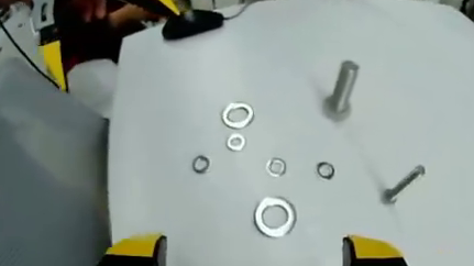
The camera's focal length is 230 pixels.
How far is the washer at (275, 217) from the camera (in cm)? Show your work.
Real span ~ 3.5 cm
Edges: (256, 208), (293, 226)
Span in pixels = sqrt((293 - 256)**2 + (226 - 208)**2) = 41 px
Distance from the camera = focal length * real span / span in pixels = 230 * 3.5 / 41 = 19.6 cm
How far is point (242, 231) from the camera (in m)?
0.184
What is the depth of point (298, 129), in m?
0.241
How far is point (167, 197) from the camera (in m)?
0.205
